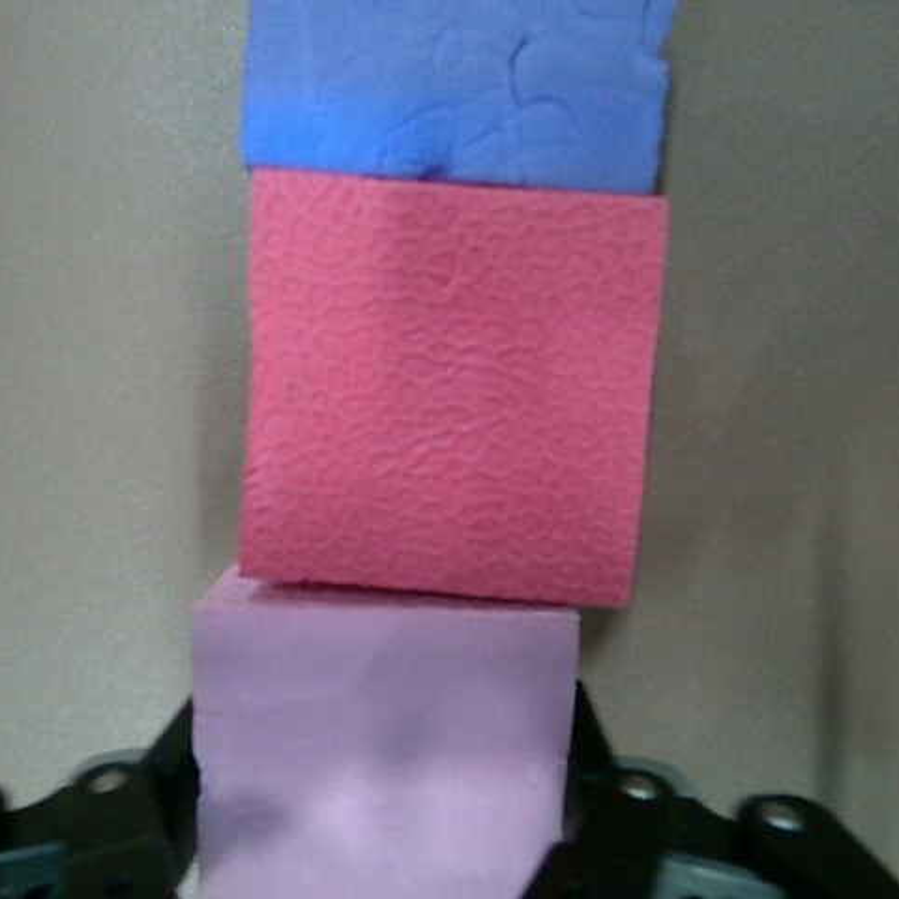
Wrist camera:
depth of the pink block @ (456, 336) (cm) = 10.5
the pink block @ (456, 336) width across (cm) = 5.8
